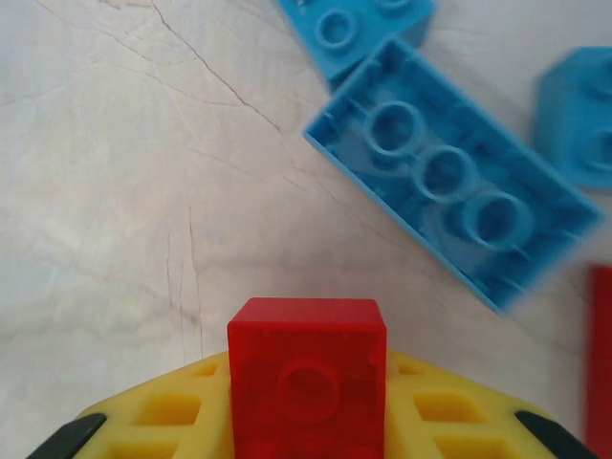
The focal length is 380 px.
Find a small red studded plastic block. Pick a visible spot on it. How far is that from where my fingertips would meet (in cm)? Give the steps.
Where the fingertips would meet: pixel (307, 372), depth: about 9.3 cm
Small red studded plastic block: pixel (309, 358), depth: about 7.1 cm
Forward = object depth - fingertip depth = 7.1 - 9.3 = -2.2 cm
Right of the fingertips: about 0.0 cm
Down from the fingertips: about -1.1 cm
Straight-line distance = sqrt(forward^2 + right^2 + down^2) = sqrt((-2.2)^2 + 0.0^2 + (-1.1)^2) = 2.5 cm
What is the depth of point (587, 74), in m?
0.084
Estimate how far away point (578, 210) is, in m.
0.084
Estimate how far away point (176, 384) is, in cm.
7.3
